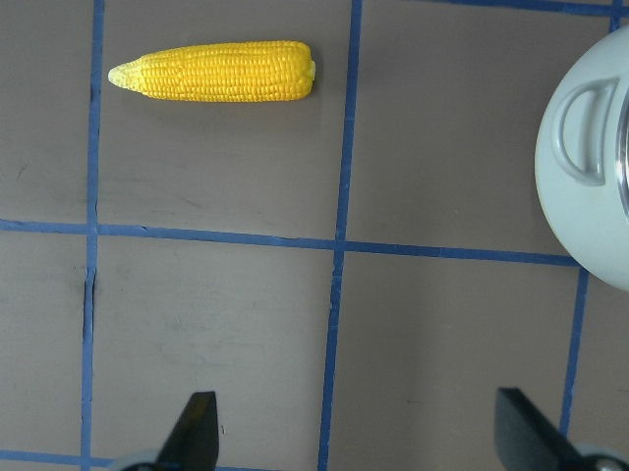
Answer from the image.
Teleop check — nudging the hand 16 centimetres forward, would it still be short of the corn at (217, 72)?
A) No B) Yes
B) Yes

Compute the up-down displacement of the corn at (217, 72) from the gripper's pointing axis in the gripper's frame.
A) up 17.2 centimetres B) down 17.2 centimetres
A) up 17.2 centimetres

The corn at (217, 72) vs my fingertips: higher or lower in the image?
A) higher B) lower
A) higher

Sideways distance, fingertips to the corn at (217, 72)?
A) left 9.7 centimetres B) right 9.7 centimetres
A) left 9.7 centimetres

